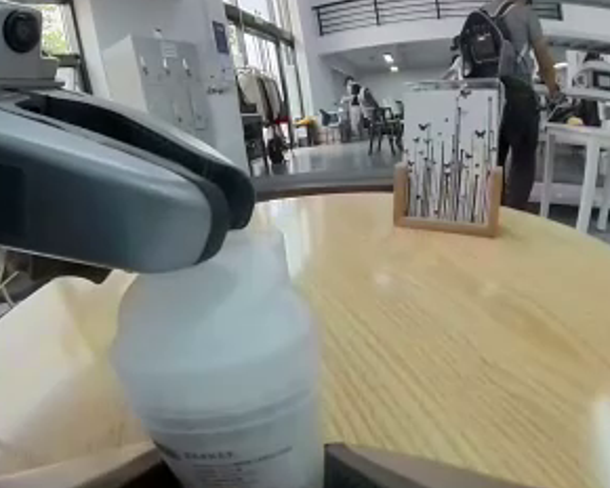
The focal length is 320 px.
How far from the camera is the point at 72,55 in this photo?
236.5cm

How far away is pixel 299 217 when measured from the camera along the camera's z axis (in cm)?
40.7

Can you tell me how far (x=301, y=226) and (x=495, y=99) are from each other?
238 millimetres

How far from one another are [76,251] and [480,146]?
32.9cm

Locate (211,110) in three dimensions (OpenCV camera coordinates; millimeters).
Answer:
(-982, -1489, 3294)

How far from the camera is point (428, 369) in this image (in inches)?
5.91

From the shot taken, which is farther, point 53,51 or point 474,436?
point 53,51

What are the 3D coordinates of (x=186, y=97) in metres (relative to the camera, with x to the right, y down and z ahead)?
(-1.125, -1.479, 2.901)

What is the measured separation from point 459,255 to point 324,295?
12.7 centimetres

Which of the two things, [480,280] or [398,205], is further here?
[398,205]

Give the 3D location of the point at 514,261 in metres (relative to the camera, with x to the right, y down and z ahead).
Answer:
(0.173, 0.011, 0.245)

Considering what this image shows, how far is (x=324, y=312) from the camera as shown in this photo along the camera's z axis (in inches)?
8.06

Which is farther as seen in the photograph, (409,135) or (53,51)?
(53,51)

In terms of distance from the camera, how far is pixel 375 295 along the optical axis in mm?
218

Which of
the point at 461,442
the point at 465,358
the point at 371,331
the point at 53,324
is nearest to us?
the point at 461,442

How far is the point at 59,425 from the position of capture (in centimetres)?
11.7

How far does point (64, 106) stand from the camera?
97 millimetres

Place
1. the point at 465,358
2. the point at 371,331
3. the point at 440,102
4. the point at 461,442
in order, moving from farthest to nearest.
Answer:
1. the point at 440,102
2. the point at 371,331
3. the point at 465,358
4. the point at 461,442

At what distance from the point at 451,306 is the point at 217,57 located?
402.2 cm

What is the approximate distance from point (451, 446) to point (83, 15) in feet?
12.367

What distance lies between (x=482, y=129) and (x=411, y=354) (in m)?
0.236

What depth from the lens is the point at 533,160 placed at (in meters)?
1.728

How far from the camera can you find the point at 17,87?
3.51 inches
